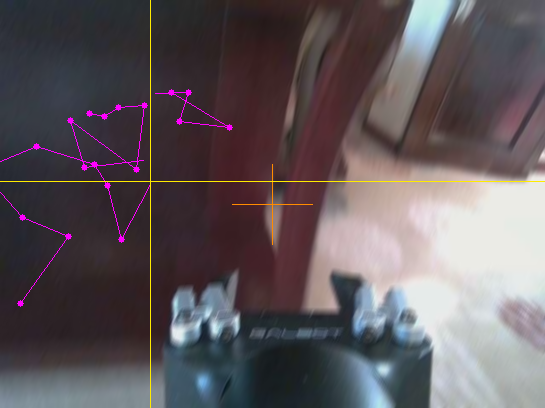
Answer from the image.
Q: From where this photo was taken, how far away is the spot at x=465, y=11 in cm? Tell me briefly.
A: About 147 cm.
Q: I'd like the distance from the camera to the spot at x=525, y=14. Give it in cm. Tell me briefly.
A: About 147 cm.
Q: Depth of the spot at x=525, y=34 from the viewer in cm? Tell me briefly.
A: Approximately 151 cm.
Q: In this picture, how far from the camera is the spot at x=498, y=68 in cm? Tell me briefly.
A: Estimated at 161 cm.
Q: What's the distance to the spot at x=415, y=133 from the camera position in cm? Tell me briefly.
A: It's roughly 179 cm from the lens.
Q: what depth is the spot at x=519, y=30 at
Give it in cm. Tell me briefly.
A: Close to 150 cm.
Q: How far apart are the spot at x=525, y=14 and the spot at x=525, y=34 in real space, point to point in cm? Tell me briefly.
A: Around 9 cm.
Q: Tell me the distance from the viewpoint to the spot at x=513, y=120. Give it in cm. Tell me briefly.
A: Close to 179 cm.
